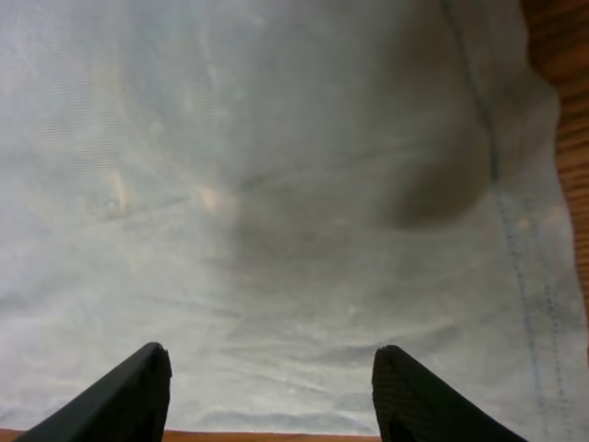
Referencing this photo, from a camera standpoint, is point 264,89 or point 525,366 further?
point 525,366

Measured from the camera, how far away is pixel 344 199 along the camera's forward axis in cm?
11.6

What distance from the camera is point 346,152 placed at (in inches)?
4.24

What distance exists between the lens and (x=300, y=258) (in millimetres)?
131

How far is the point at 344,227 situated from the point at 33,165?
10.7 cm

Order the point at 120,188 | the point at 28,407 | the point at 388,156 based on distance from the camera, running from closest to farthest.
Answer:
the point at 388,156, the point at 120,188, the point at 28,407

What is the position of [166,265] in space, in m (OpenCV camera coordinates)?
(-0.048, 0.017, 0.146)

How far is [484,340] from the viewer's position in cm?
13.6

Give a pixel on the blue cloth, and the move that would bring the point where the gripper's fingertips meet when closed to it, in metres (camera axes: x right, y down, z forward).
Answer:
(250, 184), offset (-0.007, -0.045, 0.024)

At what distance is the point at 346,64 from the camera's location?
95mm

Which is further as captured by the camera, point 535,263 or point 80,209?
point 80,209

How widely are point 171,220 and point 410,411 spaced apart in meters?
0.093

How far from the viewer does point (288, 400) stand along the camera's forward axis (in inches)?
7.04

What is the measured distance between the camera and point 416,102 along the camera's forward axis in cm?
9.7

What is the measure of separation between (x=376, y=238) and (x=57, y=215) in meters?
0.115

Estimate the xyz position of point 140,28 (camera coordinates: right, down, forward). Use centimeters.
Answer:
(-3.9, -4.9, 9.9)

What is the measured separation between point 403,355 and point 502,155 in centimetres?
5.5

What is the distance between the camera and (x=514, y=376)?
143 millimetres
